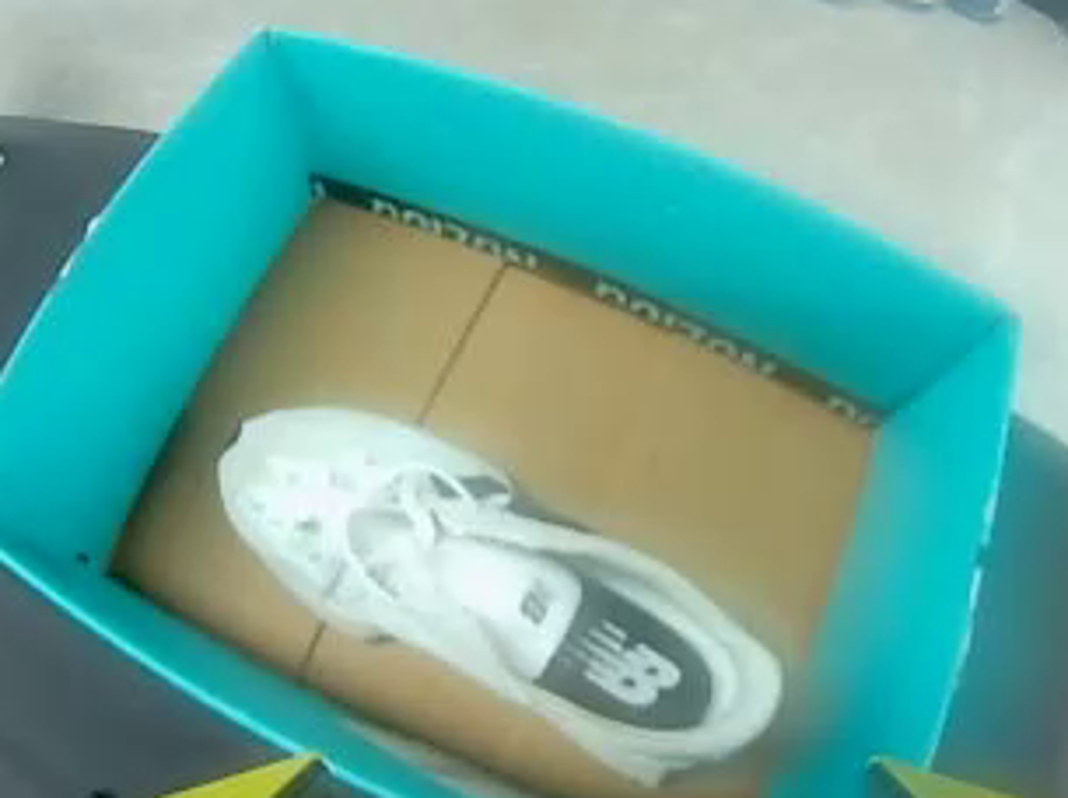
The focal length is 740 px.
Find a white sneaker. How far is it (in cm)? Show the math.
Position in the image: (400, 537)
Edges: (455, 668), (534, 512)
Size in the image = √((534 − 455)² + (668 − 512)²) = 175 px
Physical size ≈ 7.4 cm
Distance = focal length × physical size / size in the image = 740 × 7.4 / 175 = 31.3 cm
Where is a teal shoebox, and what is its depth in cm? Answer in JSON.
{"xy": [758, 267], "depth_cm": 35.1}
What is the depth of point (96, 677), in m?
0.35
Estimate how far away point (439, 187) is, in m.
0.39
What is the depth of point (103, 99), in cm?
130.7
